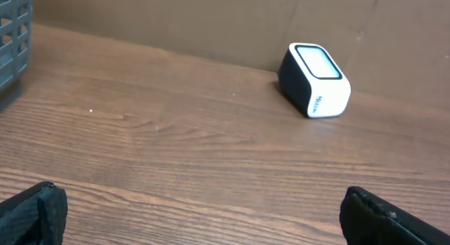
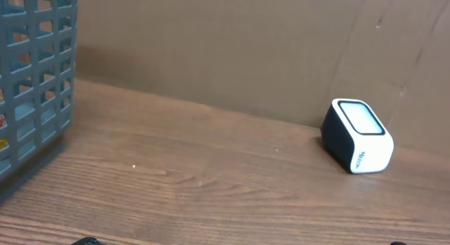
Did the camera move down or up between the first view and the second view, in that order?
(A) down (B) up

B

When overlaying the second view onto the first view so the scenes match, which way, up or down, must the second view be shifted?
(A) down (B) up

B

